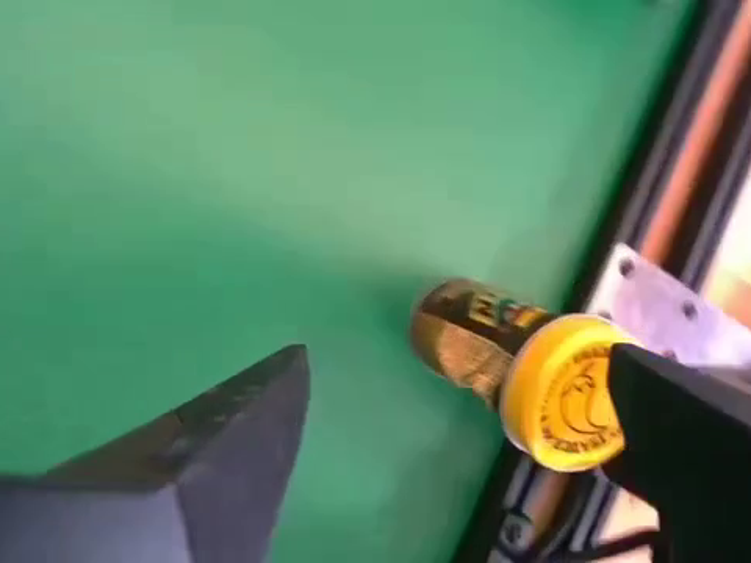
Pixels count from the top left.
**Question:** If the yellow-lidded spice jar at column 524, row 376 were slid sideways to the farther side edge of the photo, which edge would it reach, right or left?
**Answer:** Left.

**Question:** Would rotating the camera to the left push the yellow-lidded spice jar at column 524, row 376 further from the centre of view?
**Answer:** Yes.

**Question:** To get the metal plate at column 665, row 305 out of the picture by the longest sideways route, do I slide it right or left?
**Answer:** Left.

